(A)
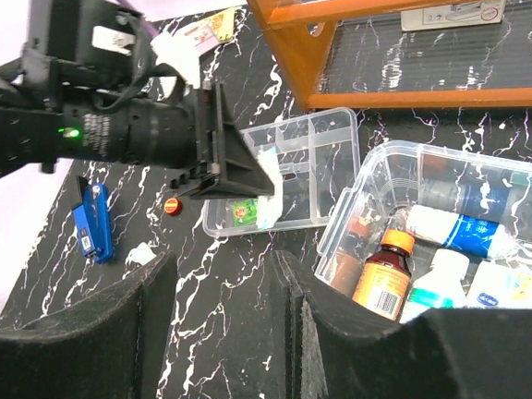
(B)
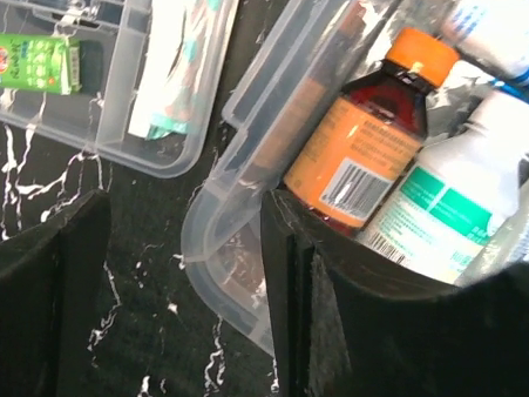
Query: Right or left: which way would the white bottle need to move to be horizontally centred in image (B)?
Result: left
